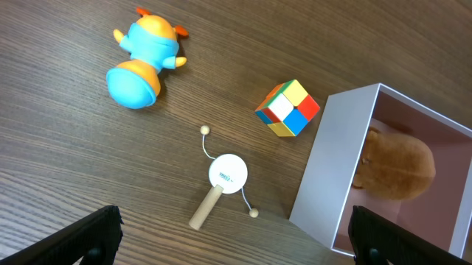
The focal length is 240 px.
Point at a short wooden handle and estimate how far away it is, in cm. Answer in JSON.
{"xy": [210, 199], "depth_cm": 29.2}
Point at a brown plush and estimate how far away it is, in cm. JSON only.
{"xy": [395, 172], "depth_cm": 29.6}
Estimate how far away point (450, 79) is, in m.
0.421
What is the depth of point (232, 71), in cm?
31.6
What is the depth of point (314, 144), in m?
0.344
